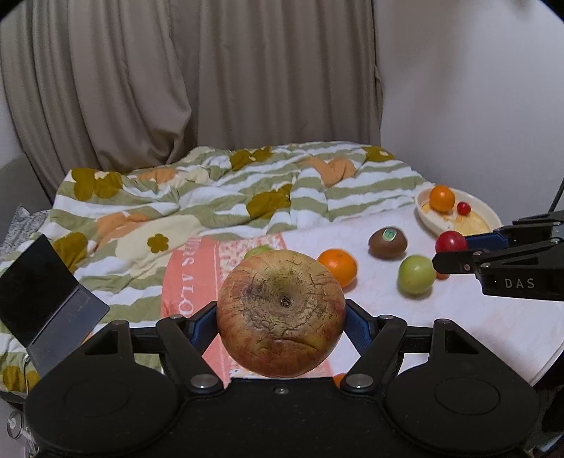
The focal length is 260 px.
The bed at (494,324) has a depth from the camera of 26.7 centimetres.
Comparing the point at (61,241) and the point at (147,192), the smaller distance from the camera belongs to the point at (61,241).
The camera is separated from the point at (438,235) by 41.2 centimetres.
